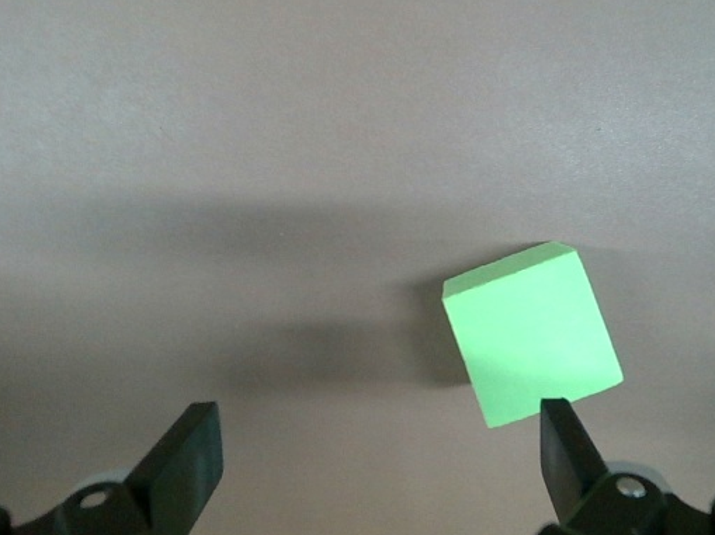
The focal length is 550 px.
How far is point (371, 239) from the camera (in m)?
0.285
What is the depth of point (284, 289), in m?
0.289
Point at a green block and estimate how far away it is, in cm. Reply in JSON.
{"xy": [528, 326], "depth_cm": 21.9}
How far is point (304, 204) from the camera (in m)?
0.285
